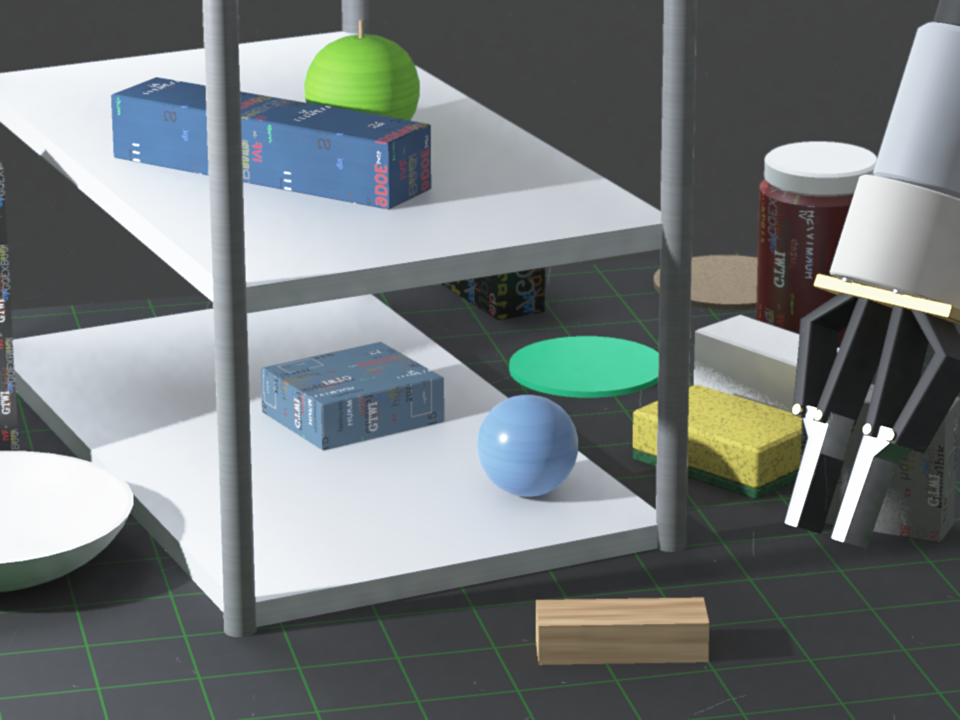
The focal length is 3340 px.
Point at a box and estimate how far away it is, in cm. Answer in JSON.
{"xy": [278, 143], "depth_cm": 181.9}
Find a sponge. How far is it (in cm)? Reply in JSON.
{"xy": [730, 442], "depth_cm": 190.2}
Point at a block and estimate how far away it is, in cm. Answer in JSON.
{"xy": [622, 631], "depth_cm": 169.5}
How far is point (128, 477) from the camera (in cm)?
189.8
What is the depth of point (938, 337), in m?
1.50
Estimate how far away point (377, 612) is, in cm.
176.0
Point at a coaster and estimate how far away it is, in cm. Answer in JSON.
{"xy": [585, 367], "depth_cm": 208.9}
